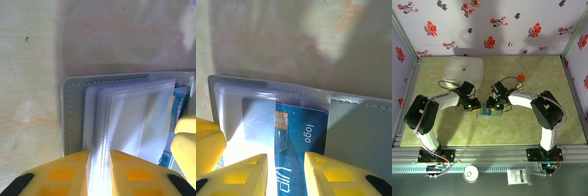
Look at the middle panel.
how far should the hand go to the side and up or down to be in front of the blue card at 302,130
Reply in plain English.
0.9 cm to the right and 1.8 cm up to line up with the blue card at 302,130.
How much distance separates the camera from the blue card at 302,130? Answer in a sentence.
It's 8.9 cm away.
